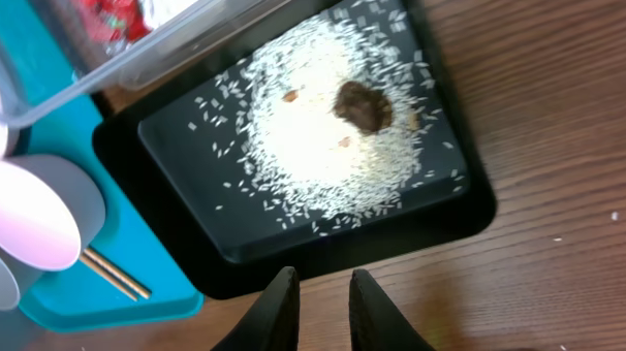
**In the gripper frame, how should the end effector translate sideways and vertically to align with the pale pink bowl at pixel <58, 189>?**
The in-plane displacement from the gripper axis to the pale pink bowl at pixel <58, 189> amounts to 23.4 centimetres left and 7.1 centimetres down.

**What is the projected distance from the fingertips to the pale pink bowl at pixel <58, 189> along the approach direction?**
The pale pink bowl at pixel <58, 189> is 18.3 centimetres ahead.

